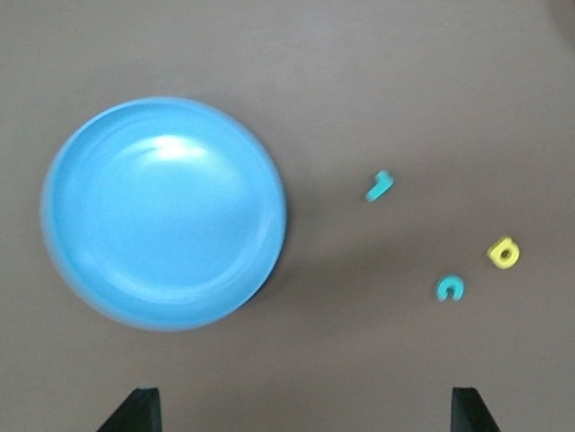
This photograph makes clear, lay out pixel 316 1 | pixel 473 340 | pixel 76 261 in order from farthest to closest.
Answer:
1. pixel 473 340
2. pixel 76 261
3. pixel 316 1

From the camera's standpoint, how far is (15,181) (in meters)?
0.448

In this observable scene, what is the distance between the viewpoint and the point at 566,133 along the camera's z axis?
16.95 inches

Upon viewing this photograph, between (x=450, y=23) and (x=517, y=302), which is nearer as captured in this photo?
(x=450, y=23)

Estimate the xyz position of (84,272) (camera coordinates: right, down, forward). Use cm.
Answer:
(-17.4, 4.8, 44.4)

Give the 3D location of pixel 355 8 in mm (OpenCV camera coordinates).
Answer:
(58, -177, 414)

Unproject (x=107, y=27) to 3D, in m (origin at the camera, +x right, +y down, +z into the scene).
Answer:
(-0.148, -0.156, 0.421)

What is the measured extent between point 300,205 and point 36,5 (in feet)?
0.890

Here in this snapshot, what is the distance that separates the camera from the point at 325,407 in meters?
0.486

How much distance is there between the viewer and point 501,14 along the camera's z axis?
1.350 feet

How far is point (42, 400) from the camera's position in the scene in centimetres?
48.8

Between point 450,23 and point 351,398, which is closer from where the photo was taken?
point 450,23

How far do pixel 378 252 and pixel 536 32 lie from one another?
0.243 m

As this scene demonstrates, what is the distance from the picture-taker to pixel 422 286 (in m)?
0.461

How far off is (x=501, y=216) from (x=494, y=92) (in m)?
0.114

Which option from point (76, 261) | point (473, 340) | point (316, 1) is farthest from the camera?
point (473, 340)

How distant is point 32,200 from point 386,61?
0.331 m

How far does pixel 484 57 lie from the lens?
419 millimetres

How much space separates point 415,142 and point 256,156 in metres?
0.142

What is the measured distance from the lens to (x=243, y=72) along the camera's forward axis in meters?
0.426

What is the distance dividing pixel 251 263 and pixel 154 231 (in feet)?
0.293

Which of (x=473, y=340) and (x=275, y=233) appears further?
(x=473, y=340)

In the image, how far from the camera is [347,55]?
422 millimetres
